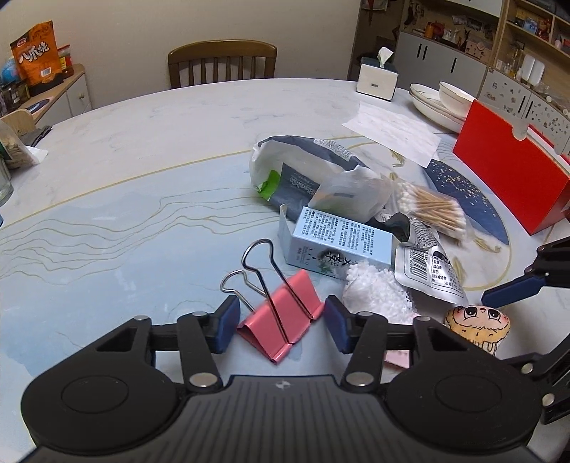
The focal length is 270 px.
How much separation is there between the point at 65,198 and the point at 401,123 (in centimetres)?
52.9

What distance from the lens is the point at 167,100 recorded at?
41.4 cm

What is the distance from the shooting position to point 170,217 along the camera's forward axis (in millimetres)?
220

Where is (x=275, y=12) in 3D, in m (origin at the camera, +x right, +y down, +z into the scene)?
(-0.030, -0.992, 0.867)

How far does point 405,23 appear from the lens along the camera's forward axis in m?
1.780

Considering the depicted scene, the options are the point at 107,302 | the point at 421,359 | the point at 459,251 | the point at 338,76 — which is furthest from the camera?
the point at 338,76

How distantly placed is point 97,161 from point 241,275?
25.9cm

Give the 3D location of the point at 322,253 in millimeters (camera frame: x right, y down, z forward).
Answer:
(27, 10, 178)

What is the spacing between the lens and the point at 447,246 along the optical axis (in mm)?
226

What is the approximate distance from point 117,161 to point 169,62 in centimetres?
85.7

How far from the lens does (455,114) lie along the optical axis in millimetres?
403

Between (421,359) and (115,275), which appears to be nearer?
(421,359)

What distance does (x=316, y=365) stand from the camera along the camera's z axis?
0.149 m

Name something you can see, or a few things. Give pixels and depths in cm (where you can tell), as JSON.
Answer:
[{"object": "pink binder clip", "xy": [281, 316], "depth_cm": 14.9}, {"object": "plush", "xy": [477, 324], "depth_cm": 13.7}, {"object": "red box", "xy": [509, 167]}]

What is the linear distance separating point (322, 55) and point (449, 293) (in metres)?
1.361

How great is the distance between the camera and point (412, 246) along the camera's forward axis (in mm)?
177

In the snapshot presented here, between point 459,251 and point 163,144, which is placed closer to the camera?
point 459,251

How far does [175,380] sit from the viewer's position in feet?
0.434
